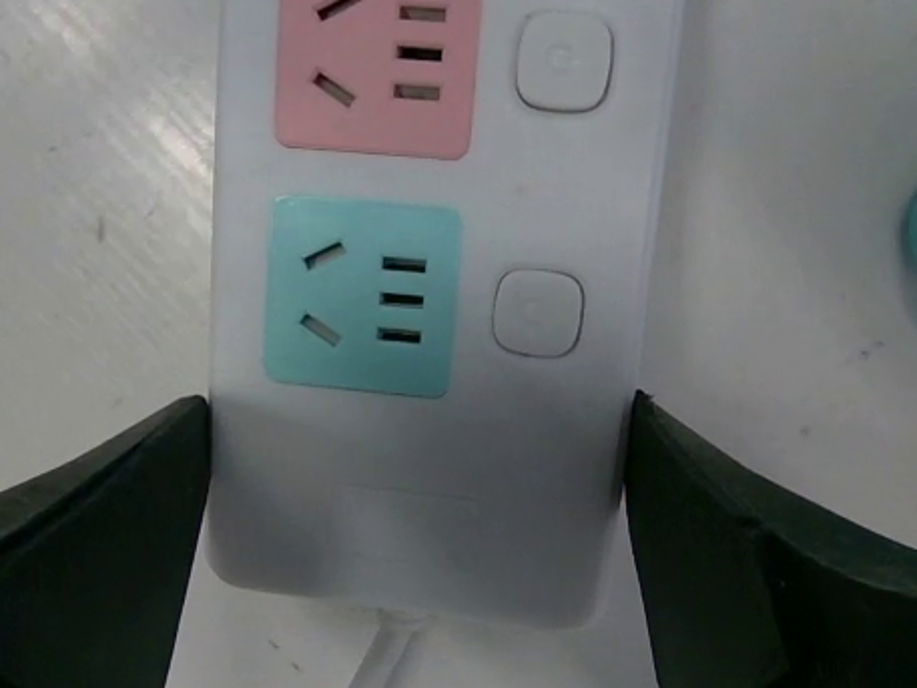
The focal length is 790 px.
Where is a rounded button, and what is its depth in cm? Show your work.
Location: (564, 61)
Edge pixels: (561, 112), (567, 14)
Size in the image = sqrt((567 - 561)^2 + (112 - 14)^2) = 98 px
True size: about 1.5 cm
Distance = focal length * true size / size in the image = 790 * 1.5 / 98 = 12.1 cm
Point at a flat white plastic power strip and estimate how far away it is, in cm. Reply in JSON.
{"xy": [649, 185], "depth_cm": 12.6}
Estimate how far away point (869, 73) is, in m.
0.155
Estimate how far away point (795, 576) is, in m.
0.073
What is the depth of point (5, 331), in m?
0.177
